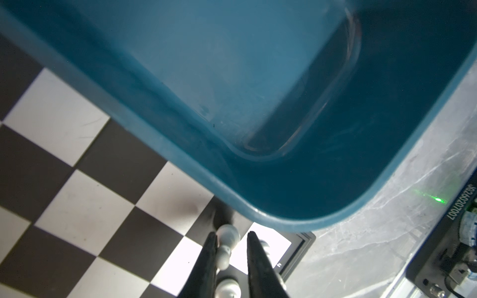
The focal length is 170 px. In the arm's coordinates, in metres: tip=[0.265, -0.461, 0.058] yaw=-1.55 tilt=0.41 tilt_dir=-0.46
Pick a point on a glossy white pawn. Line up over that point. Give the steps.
Glossy white pawn: pixel (224, 254)
Spot straight below the gripper: (229, 236)
Error right in the picture ~ -0.005 m
Error up in the picture ~ -0.003 m
Picture right, in the arm's axes = (cos(yaw), sin(yaw)) = (cos(-1.55), sin(-1.55)) = (0.021, -1.000)
Picture up, in the arm's axes = (-sin(yaw), cos(yaw)) = (1.000, 0.021)
Move = error right * picture right + error up * picture up = -0.005 * (0.021, -1.000) + (-0.003) * (1.000, 0.021) = (-0.003, 0.005) m
Target = tip + move = (0.265, -0.461) + (-0.003, 0.005) = (0.262, -0.456) m
Distance to move = sqrt((-0.003)**2 + 0.005**2) = 0.006 m
Lined up before the move (within 0.02 m)? 0.006 < 0.02, so yes
